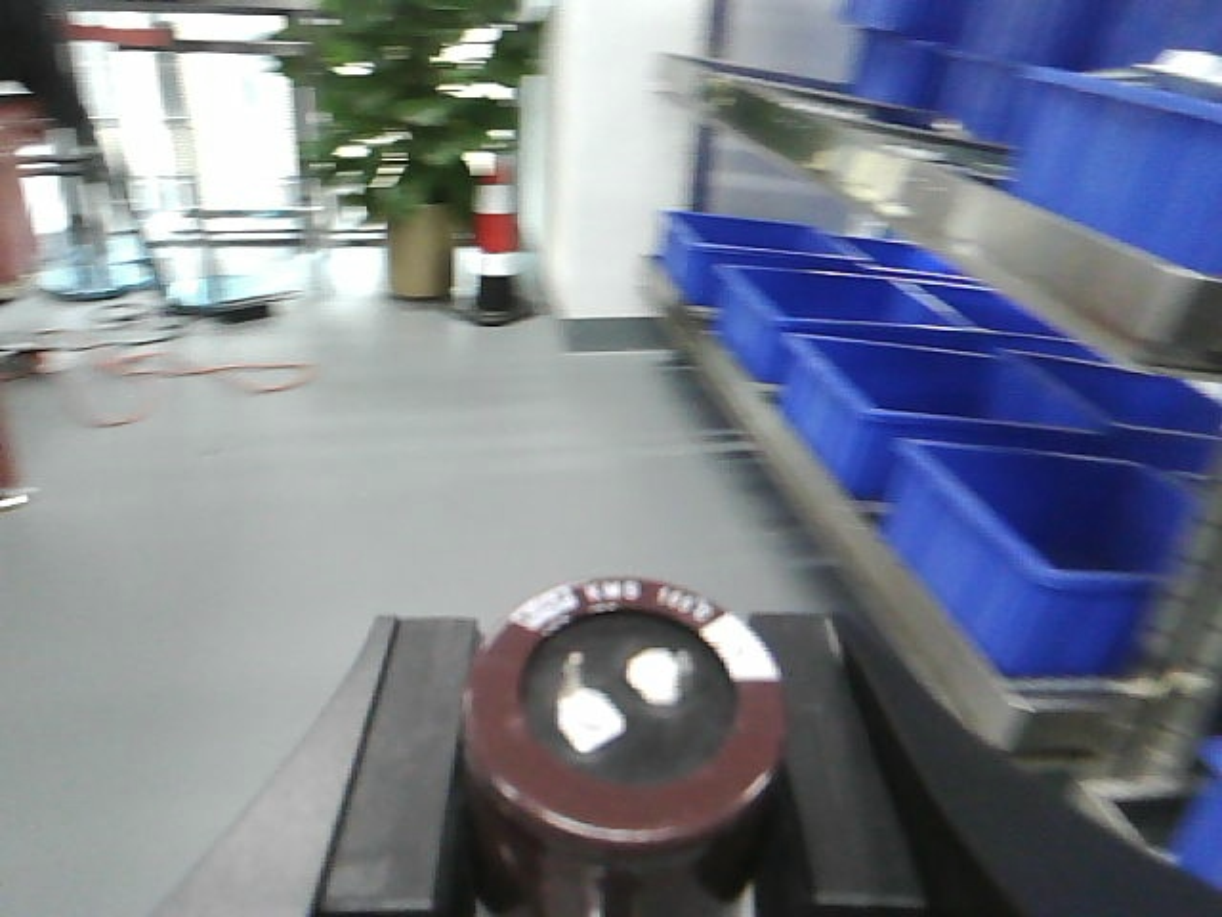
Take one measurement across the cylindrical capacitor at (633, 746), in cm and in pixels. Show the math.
Physical size: about 3.2 cm
Edge pixels: (464, 746), (779, 746)
Size in the image = 779 - 464 = 315 px
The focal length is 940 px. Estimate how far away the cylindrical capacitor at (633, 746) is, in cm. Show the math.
Depth = focal length * physical size / size in the image = 940 * 3.2 / 315 = 9.5 cm
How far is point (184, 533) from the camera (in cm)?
196.1
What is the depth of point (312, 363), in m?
2.664
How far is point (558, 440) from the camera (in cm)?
233.4
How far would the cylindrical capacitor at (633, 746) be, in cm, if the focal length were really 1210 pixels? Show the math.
Depth = focal length * physical size / size in the image = 1210 * 3.2 / 315 = 12.3 cm
